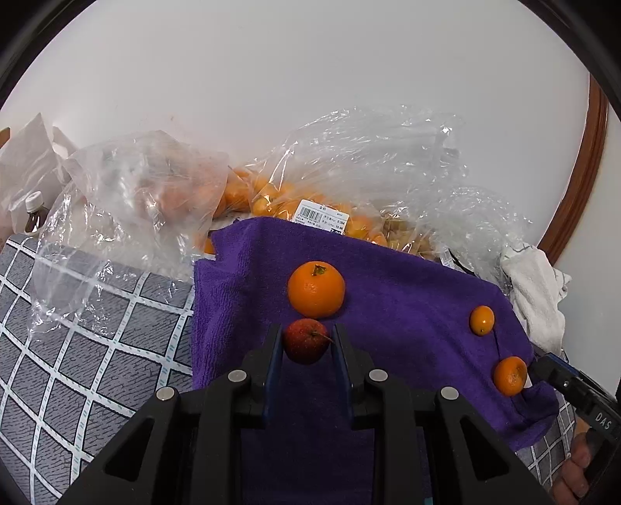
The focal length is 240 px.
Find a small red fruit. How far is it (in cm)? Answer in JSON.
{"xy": [306, 341], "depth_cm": 11.1}
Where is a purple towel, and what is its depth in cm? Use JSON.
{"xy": [408, 311], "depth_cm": 21.5}
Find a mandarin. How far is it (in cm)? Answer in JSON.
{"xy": [315, 288], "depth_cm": 16.1}
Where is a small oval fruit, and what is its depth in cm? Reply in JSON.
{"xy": [482, 319], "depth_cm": 20.5}
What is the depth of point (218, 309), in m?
0.123
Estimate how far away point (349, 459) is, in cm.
10.3
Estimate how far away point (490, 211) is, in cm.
29.6
